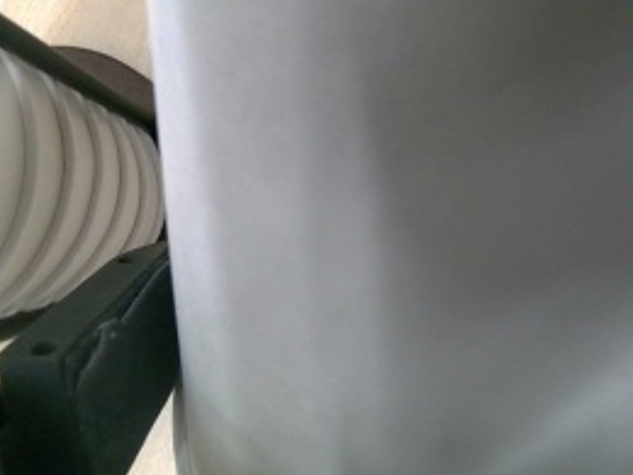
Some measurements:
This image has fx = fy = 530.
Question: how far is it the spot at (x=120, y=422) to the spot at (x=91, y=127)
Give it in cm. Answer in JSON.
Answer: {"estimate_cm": 10.9}

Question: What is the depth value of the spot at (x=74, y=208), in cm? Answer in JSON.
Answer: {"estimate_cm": 14.9}

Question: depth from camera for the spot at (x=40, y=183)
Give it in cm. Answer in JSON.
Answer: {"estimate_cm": 13.3}

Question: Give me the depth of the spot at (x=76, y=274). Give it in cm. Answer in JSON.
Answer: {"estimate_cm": 16.5}

